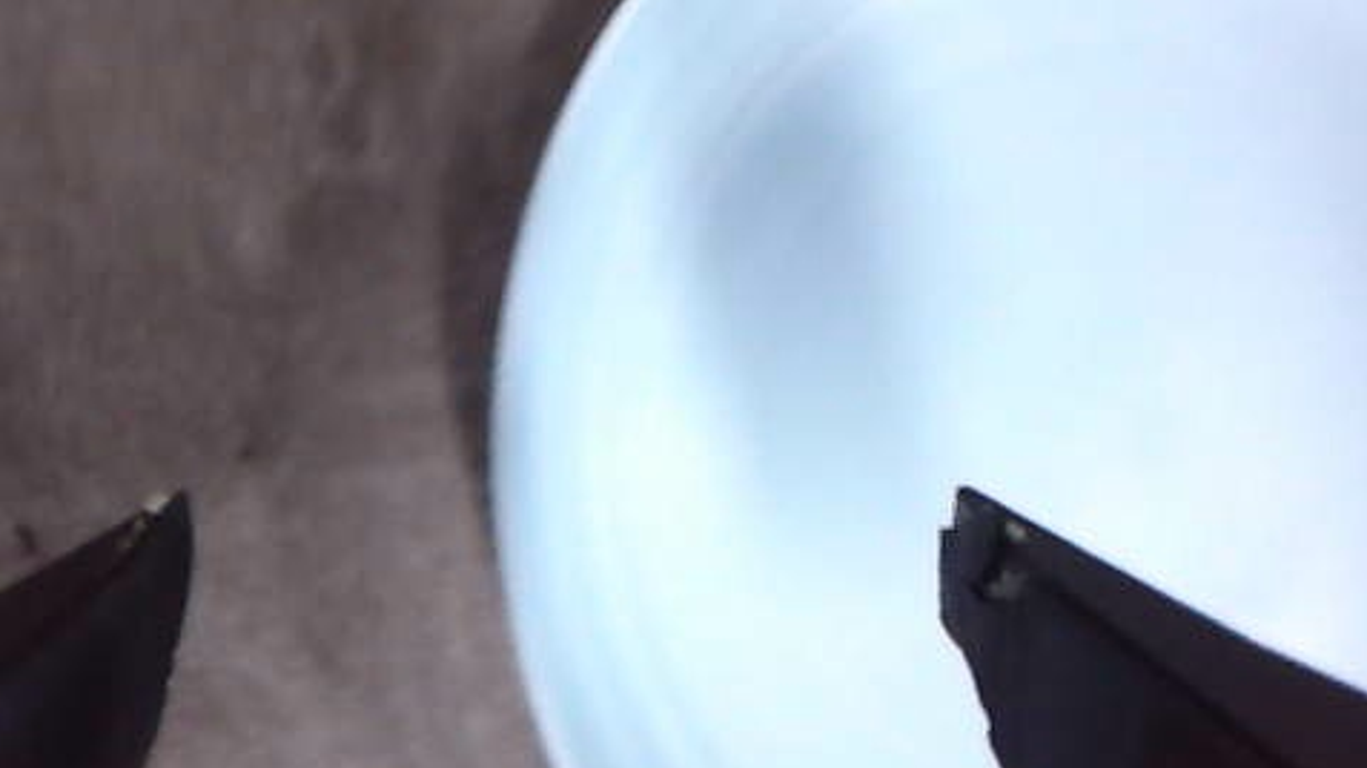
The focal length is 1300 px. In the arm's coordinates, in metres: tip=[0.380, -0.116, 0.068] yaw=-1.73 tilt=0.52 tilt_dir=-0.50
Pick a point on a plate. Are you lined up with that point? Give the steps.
Plate: pixel (1010, 156)
Where the gripper would land: (516, 516)
Gap right in the picture ≈ 0.081 m
Gap up in the picture ≈ 0.053 m
Picture right, in the arm's axes = (cos(yaw), sin(yaw)) = (cos(-1.73), sin(-1.73)) = (-0.159, -0.987)
Picture up, in the arm's axes = (-sin(yaw), cos(yaw)) = (0.987, -0.159)
Move = gap right × picture right + gap up × picture up = 0.081 × (-0.159, -0.987) + 0.053 × (0.987, -0.159) = (0.039, -0.088) m
Target = tip + move = (0.380, -0.116) + (0.039, -0.088) = (0.419, -0.204) m
Distance to move = √(0.039² + (-0.088)²) = 0.096 m
Lined up (within 0.02 m)? 0.096 ≥ 0.02, so no
